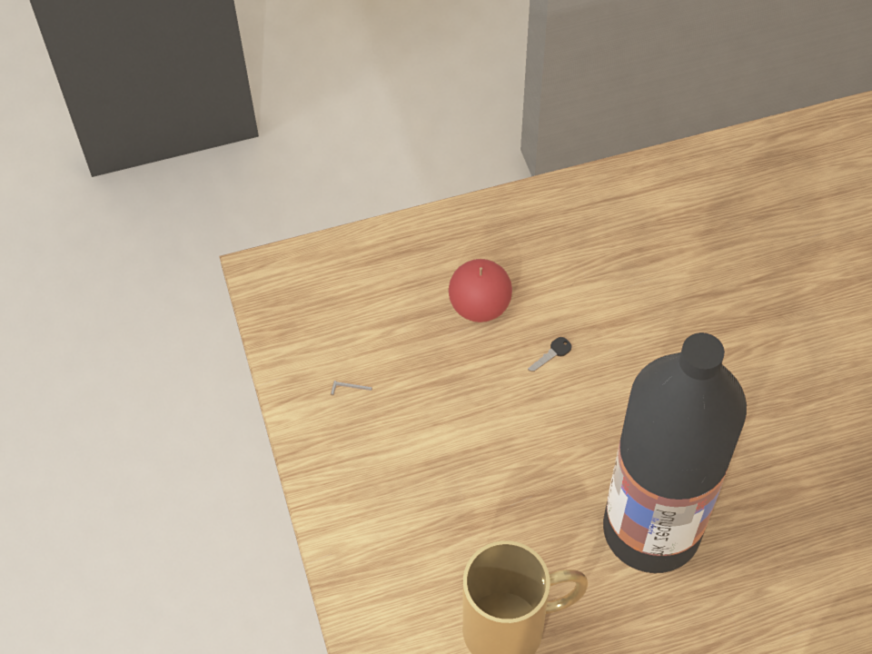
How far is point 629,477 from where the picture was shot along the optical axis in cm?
115.4

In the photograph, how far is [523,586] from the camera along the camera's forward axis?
123.5 centimetres

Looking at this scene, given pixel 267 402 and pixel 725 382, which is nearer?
pixel 725 382

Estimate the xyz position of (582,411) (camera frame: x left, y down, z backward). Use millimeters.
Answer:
(-137, 78, -1358)

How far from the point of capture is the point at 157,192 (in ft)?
8.729

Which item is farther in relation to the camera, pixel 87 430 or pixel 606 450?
pixel 87 430

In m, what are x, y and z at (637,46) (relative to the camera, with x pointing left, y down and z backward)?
(-0.334, -0.465, -2.418)

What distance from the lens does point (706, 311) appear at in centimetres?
141.3

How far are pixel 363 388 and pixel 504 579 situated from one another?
24.2 centimetres

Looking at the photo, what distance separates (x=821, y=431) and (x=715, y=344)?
358mm

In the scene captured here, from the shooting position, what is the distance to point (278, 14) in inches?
113.54

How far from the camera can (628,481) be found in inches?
45.79

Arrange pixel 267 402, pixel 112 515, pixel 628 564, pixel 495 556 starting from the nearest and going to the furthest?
pixel 495 556
pixel 628 564
pixel 267 402
pixel 112 515

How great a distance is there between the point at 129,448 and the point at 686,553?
53.00 inches

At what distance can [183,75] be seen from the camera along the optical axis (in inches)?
99.44

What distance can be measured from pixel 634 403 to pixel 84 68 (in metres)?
1.613

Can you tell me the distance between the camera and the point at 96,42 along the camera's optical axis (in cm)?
239.9
